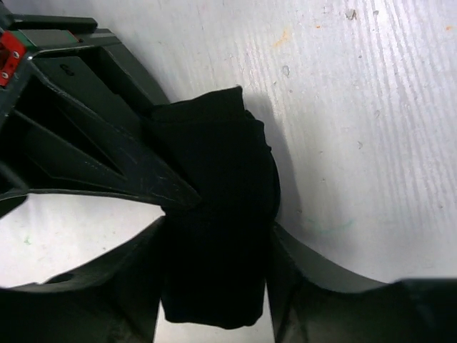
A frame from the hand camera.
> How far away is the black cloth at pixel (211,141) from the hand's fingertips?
4.8 cm away.
